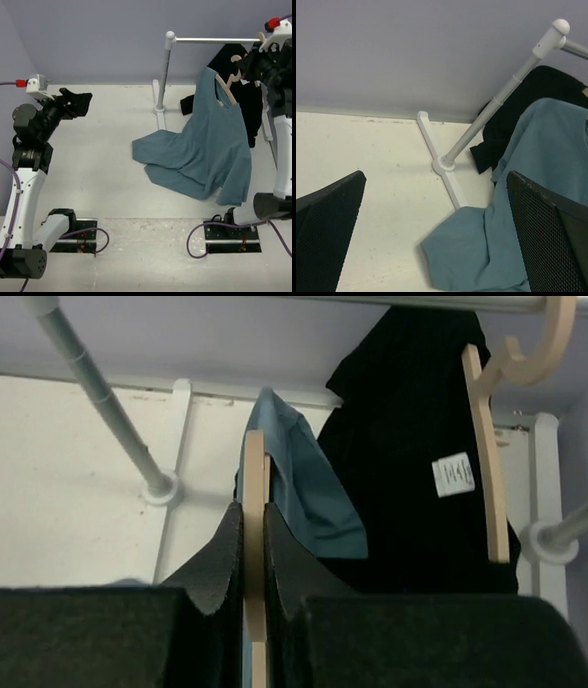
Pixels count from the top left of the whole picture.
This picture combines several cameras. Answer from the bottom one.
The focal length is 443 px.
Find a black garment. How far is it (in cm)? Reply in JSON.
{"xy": [397, 422], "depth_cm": 51.4}
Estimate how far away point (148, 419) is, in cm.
71.8
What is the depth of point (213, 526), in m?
0.622
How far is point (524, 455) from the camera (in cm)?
62.8
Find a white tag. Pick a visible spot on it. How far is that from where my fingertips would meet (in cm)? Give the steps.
Where the fingertips would meet: pixel (255, 504), depth ≈ 14.9 cm
White tag: pixel (452, 476), depth ≈ 36.0 cm
Forward = object depth - fingertip depth = 36.0 - 14.9 = 21.1 cm
Right of the fingertips ≈ 15.9 cm
Down from the fingertips ≈ 0.3 cm
Distance = sqrt(forward^2 + right^2 + down^2) = sqrt(21.1^2 + 15.9^2 + 0.3^2) = 26.4 cm
